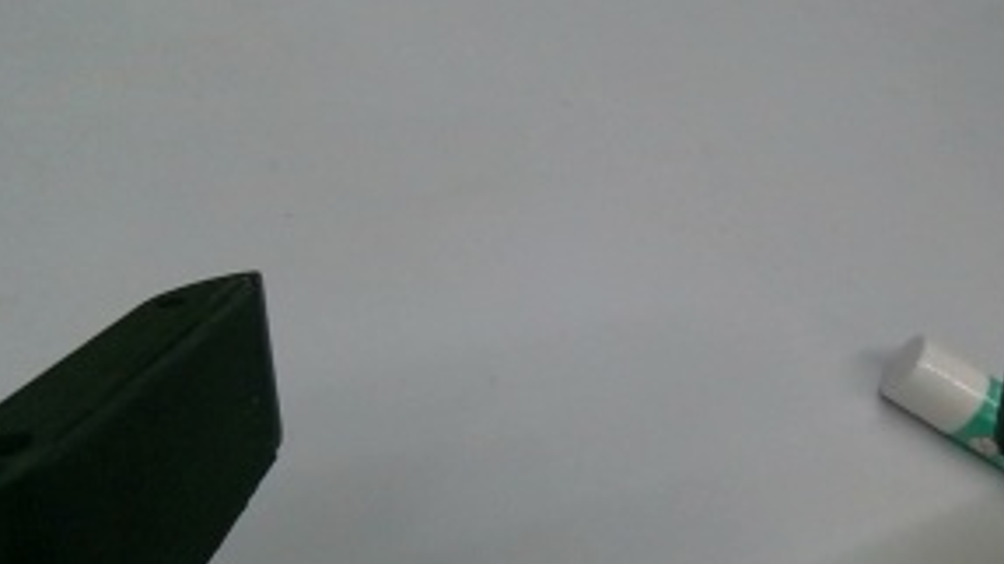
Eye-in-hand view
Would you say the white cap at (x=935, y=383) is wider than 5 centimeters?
no
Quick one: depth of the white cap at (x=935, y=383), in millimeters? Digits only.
257
